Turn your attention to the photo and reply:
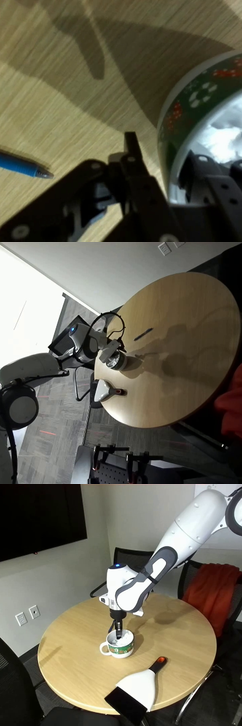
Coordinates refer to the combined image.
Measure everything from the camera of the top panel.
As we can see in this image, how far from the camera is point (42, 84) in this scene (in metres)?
0.192

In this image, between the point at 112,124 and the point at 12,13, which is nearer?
the point at 12,13

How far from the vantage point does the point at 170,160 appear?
5.27 inches

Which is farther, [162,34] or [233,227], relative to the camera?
[162,34]

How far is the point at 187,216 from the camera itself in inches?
3.62

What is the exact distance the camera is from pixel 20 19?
0.171m

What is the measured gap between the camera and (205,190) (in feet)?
0.333

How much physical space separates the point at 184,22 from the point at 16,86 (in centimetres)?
13.4

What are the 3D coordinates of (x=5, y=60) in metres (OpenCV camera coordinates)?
(-0.088, -0.046, 0.183)

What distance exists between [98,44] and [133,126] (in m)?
0.072

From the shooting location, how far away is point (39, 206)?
91 millimetres

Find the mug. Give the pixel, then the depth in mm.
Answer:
[193, 100], 133 mm

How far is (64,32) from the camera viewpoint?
0.575 ft

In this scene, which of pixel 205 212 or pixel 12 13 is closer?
pixel 205 212

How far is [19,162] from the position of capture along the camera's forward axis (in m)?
0.218

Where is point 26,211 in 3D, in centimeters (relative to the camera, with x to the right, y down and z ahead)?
(-3.5, 3.3, 8.8)

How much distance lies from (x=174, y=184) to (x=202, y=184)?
29 millimetres
